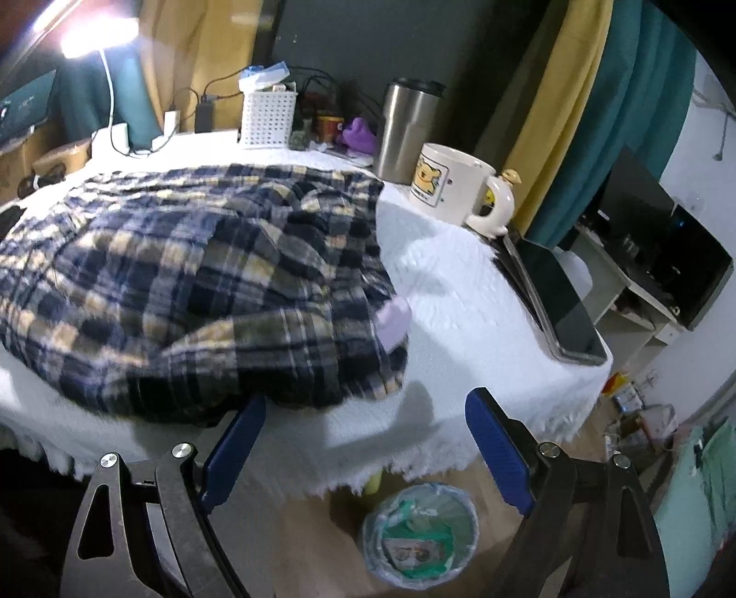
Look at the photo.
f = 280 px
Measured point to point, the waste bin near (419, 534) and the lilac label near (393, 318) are 55.8 centimetres apart.
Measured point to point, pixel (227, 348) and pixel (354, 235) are 12.9 centimetres apart.
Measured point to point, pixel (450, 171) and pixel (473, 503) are 62.4 centimetres apart.
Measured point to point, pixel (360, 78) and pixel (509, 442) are 70.2 centimetres apart.
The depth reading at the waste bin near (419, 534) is 45.3 centimetres.
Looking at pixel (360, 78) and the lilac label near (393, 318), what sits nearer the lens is the lilac label near (393, 318).
